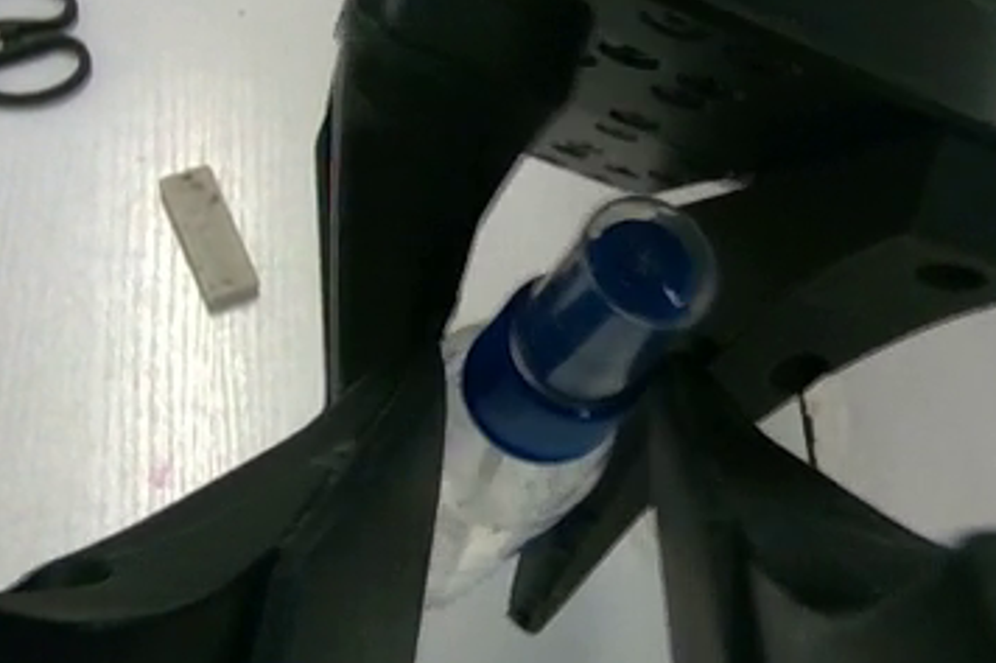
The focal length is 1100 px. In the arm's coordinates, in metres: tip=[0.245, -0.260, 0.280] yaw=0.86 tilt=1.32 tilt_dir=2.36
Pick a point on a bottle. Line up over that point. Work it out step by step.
Bottle: at (544, 381)
Going straight down, the gripper lands at: (544, 369)
Offset right in the image ≈ -0.002 m
Offset up in the image ≈ -0.005 m
Image right, in the arm's axes = (cos(yaw), sin(yaw)) = (cos(0.86), sin(0.86)) = (0.652, 0.758)
Image up, in the arm's axes = (-sin(yaw), cos(yaw)) = (-0.758, 0.652)
Move = offset right × image right + offset up × image up = -0.002 × (0.652, 0.758) + (-0.005) × (-0.758, 0.652) = (0.002, -0.005) m
New position = tip + move = (0.245, -0.260) + (0.002, -0.005) = (0.247, -0.265) m
Length of the move = √(0.002² + (-0.005)²) = 0.005 m
Lined up before the move (within 0.02 m)? 0.005 < 0.02, so yes
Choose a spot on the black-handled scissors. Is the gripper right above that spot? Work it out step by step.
Black-handled scissors: at (9, 40)
Going straight down, the gripper lands at: (544, 369)
Offset right in the image ≈ -0.156 m
Offset up in the image ≈ 0.209 m
Image right, in the arm's axes = (cos(yaw), sin(yaw)) = (cos(0.86), sin(0.86)) = (0.652, 0.758)
Image up, in the arm's axes = (-sin(yaw), cos(yaw)) = (-0.758, 0.652)
Move = offset right × image right + offset up × image up = -0.156 × (0.652, 0.758) + 0.209 × (-0.758, 0.652) = (-0.260, 0.018) m
New position = tip + move = (0.245, -0.260) + (-0.260, 0.018) = (-0.015, -0.242) m
Length of the move = √((-0.260)² + 0.018²) = 0.261 m
Lined up (within 0.02 m)? 0.261 ≥ 0.02, so no
